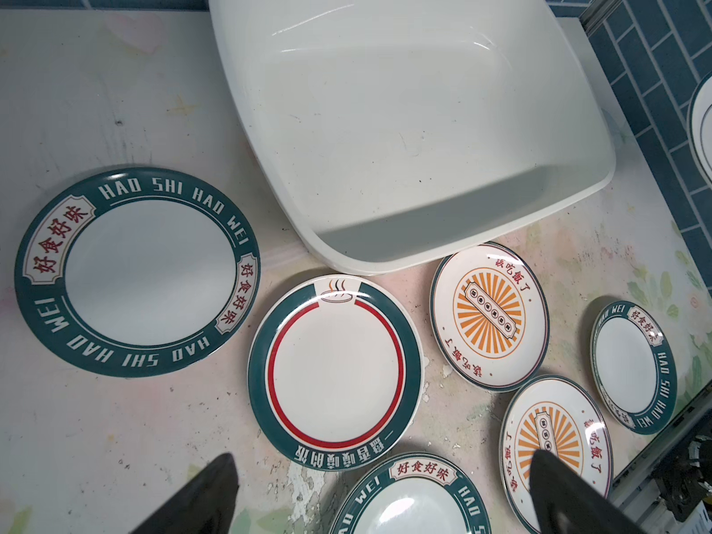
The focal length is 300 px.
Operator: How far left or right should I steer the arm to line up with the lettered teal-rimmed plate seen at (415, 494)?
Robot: 3.8 cm right
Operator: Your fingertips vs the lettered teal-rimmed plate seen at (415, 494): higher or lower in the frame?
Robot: higher
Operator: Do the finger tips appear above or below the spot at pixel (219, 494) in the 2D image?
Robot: above
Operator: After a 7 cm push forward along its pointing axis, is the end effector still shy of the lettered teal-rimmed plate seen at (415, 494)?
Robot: yes
